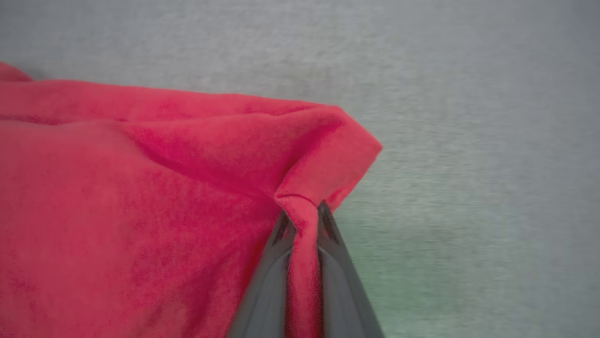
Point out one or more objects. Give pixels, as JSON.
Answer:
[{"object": "red garment", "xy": [154, 188]}]

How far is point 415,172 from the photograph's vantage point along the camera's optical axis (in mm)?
128

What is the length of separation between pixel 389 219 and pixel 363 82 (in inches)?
3.13

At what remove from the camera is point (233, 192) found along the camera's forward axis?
110mm

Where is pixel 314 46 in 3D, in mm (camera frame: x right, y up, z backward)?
(9, 74, -141)

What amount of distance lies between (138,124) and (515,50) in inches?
9.30

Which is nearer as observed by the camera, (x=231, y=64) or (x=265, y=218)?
(x=265, y=218)

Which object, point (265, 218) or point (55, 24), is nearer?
point (265, 218)

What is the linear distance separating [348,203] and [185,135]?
87 millimetres

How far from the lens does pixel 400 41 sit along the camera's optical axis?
0.481 ft

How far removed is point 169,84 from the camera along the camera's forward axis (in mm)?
129

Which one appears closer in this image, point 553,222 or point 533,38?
point 553,222

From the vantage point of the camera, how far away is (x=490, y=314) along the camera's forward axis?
0.385 feet

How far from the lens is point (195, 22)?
0.139 m

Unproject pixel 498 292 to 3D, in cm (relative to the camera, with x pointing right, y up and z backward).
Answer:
(10.5, -6.6, -11.9)

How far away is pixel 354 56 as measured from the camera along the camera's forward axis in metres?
0.141

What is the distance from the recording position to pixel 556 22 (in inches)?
6.44

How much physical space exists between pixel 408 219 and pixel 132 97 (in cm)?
15.7
